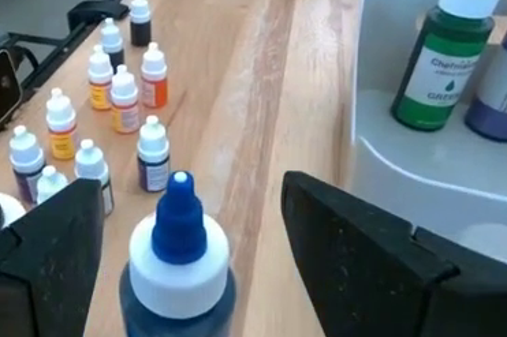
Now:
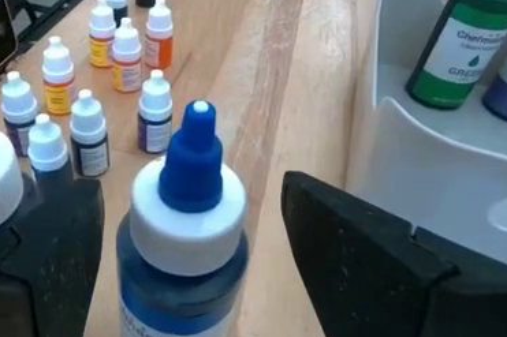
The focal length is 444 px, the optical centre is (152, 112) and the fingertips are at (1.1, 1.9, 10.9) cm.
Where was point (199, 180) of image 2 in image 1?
[184, 236]
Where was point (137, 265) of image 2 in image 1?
[138, 310]
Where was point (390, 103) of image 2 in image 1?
[363, 143]
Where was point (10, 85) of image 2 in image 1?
[17, 138]
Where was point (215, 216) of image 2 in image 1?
[202, 266]
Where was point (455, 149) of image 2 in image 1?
[425, 185]
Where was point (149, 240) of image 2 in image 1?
[146, 290]
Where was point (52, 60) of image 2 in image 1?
[55, 112]
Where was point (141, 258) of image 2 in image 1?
[141, 305]
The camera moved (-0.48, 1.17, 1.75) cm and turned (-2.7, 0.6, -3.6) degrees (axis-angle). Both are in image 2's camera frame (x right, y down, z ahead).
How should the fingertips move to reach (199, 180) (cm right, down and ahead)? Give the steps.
Same point in image 1: (184, 236)
Lens distortion: small
With the camera's turn undone = (184, 236) rotated by (2.7, -0.6, 3.6) degrees = (172, 215)
Parallax in y = 215 - 180 = 35 px
Pixels from centre = 215 - 112 = 103 px
Depth = (focal length × move down - pixels from centre × move ahead) / parallax = (444 × 1.17 - 103 × 1.75) / 35 = (519.48 - 180.25) / 35 = 339.23 / 35 = 9.7 cm
Right of the camera = (x - centre x) × depth / focal length = (199 - 152) × 9.7 / 444 = 1.0 cm
Down from the camera = (y - centre y) × depth / focal length = (180 - 112) × 9.7 / 444 = 1.5 cm
From the fingertips = (right, down, depth) - fingertips = (1.0, 1.5, 9.7) - (1.1, 1.9, 10.9) = (-0.1, -0.4, -1.2) cm
If I closed now, would that point be between the fingertips? yes
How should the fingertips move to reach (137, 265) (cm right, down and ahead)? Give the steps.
Same point in image 1: (138, 310)
Lens distortion: small
With the camera's turn undone = (138, 310) rotated by (2.7, -0.6, 3.6) degrees = (122, 284)
Parallax in y = 284 - 265 = 19 px
Pixels from centre = 284 - 112 = 172 px
Depth = (focal length × move down - pixels from centre × move ahead) / parallax = (444 × 1.17 - 172 × 1.75) / 19 = (519.48 - 301) / 19 = 218.48 / 19 = 11.5 cm
Right of the camera = (x - centre x) × depth / focal length = (137 - 152) × 11.5 / 444 = -0.4 cm
Down from the camera = (y - centre y) × depth / focal length = (265 - 112) × 11.5 / 444 = 4.0 cm
From the fingertips = (right, down, depth) - fingertips = (-0.4, 4.0, 11.5) - (1.1, 1.9, 10.9) = (-1.5, 2.1, 0.6) cm
If I closed now, would that point be between the fingertips? no
